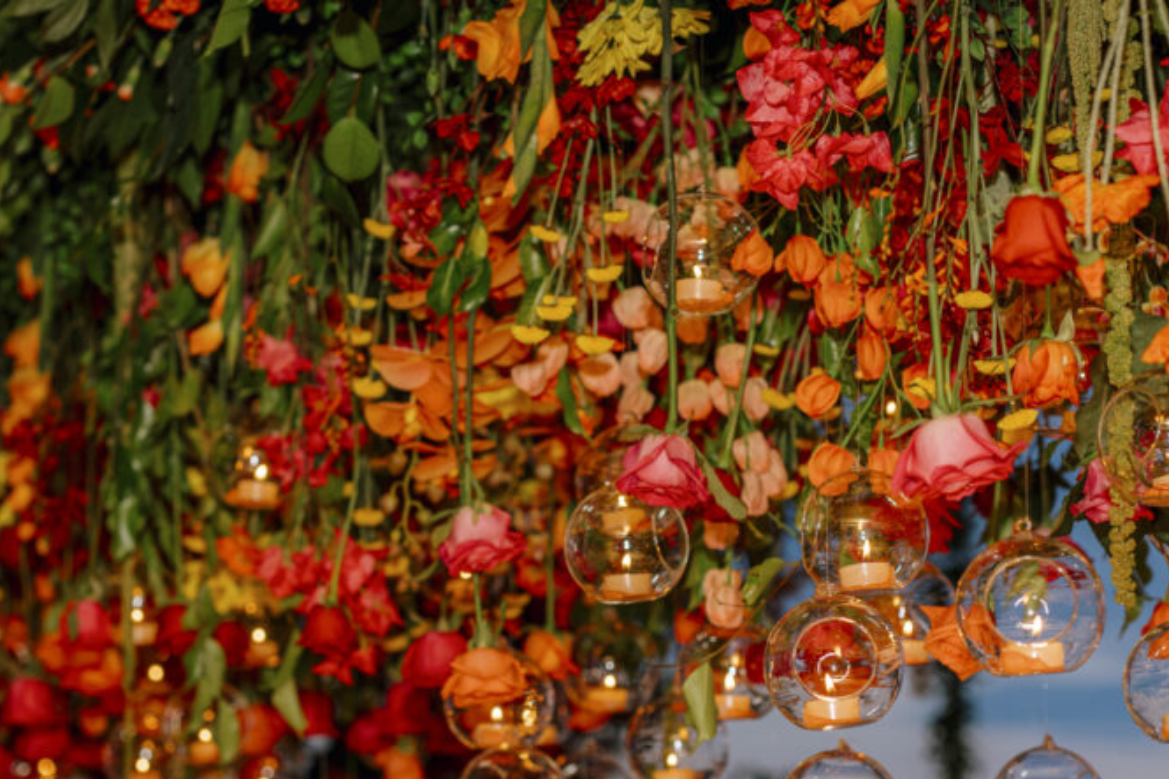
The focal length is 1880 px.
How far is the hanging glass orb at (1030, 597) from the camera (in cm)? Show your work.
Opposite edges: (1023, 520), (1023, 674)
Physical span ≈ 10.7 cm
Span in the image = 674 − 520 = 154 px
Distance from the camera = focal length × physical span / span in the image = 1880 × 10.7 / 154 = 130.6 cm
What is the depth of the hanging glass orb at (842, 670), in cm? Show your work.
Opposite edges: (765, 662), (902, 662)
Physical span ≈ 10.1 cm
Span in the image = 902 − 765 = 137 px
Distance from the camera = focal length × physical span / span in the image = 1880 × 10.1 / 137 = 138.6 cm
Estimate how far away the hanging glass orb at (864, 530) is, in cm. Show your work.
Opposite edges: (800, 530), (928, 530)
Physical span ≈ 9.4 cm
Span in the image = 928 − 800 = 128 px
Distance from the camera = focal length × physical span / span in the image = 1880 × 9.4 / 128 = 138.1 cm
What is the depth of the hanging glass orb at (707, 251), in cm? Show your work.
Opposite edges: (700, 186), (701, 317)
Physical span ≈ 10.0 cm
Span in the image = √((701 − 700)² + (317 − 186)²) = 131 px
Distance from the camera = focal length × physical span / span in the image = 1880 × 10.0 / 131 = 143.5 cm
